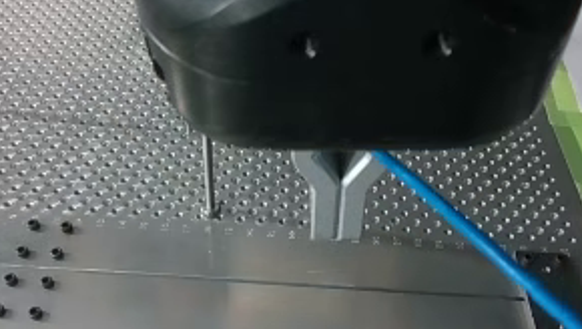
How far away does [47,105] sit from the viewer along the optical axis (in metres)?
0.680

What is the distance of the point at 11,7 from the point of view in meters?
0.808

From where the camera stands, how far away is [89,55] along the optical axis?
29.46 inches

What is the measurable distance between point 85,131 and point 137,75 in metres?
0.108

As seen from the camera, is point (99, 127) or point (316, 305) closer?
point (316, 305)

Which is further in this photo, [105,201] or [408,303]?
[105,201]

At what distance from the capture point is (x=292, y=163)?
0.642 metres

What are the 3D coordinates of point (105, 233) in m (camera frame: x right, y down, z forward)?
(-0.171, 0.064, 0.561)

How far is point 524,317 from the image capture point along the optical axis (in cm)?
52.9

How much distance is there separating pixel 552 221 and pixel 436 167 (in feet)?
0.412

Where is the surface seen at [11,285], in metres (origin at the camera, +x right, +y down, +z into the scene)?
(-0.238, 0.103, 0.516)

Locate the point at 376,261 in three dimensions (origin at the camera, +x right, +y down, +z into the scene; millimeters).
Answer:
(79, 90, 559)

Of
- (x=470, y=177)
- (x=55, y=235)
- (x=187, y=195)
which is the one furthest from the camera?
(x=470, y=177)

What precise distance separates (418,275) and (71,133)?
1.273ft

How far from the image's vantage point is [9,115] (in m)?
0.666

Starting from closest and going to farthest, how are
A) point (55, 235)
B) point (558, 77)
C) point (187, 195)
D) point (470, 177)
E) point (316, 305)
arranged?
point (316, 305) < point (55, 235) < point (187, 195) < point (470, 177) < point (558, 77)

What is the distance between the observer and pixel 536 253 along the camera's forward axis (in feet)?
1.870

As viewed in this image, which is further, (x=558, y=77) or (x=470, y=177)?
(x=558, y=77)

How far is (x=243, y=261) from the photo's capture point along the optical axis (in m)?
0.550

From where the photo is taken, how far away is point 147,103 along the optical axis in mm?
693

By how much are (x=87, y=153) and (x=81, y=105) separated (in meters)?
0.078

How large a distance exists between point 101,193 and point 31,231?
0.239ft

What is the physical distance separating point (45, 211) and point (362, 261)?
0.302 m
